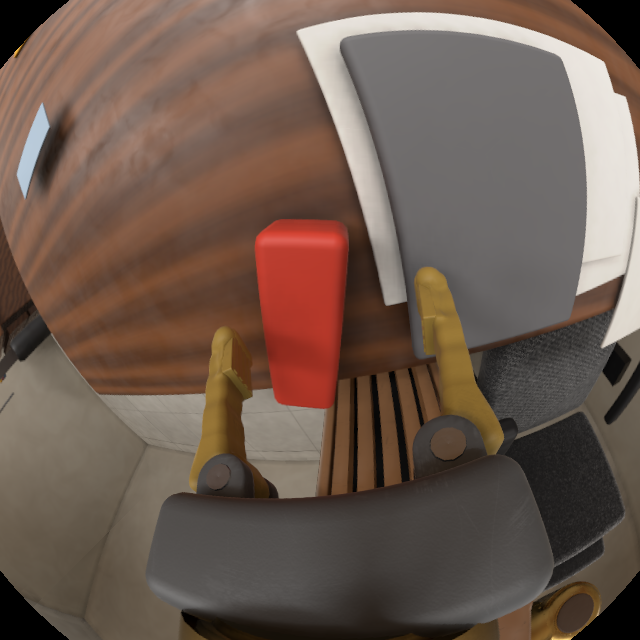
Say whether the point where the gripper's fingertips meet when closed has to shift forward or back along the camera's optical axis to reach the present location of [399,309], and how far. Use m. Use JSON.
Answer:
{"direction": "forward", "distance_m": 0.046}

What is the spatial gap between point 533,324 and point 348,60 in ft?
0.716

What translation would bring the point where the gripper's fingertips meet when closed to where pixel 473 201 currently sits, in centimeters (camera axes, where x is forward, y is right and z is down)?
(-3.0, 8.2, -6.4)

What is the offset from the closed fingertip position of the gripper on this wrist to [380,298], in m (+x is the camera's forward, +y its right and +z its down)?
(0.042, 0.042, -0.015)

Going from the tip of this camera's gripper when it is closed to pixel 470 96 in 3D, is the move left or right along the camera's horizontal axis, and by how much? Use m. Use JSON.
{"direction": "right", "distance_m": 0.076}

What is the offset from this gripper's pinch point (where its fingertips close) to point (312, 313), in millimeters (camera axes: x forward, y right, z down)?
(1, -8, -2)

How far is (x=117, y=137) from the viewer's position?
0.363ft

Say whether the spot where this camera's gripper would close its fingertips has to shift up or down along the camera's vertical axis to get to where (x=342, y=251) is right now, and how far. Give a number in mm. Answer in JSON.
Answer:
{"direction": "up", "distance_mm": 32}

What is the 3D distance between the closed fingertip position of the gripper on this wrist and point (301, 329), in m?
0.018

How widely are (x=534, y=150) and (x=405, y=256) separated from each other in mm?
113

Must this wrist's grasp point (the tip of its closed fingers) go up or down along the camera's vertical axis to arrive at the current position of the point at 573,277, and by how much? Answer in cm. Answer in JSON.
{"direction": "up", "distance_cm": 3.2}

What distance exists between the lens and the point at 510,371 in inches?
17.47

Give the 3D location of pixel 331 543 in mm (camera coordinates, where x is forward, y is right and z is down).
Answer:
(29, 2, 38)

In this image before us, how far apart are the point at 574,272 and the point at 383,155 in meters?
0.172

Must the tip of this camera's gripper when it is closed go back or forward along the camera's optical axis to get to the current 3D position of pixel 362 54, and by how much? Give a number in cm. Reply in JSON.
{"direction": "back", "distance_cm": 6.7}

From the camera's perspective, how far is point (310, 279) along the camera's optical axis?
125 mm

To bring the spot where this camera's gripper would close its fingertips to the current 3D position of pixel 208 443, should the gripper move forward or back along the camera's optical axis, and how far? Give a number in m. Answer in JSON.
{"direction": "back", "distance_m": 0.063}

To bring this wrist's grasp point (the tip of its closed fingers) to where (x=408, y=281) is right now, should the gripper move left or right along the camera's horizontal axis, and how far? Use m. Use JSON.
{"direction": "right", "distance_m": 0.051}

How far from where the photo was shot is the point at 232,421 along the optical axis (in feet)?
0.289

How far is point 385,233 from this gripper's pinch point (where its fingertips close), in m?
0.064
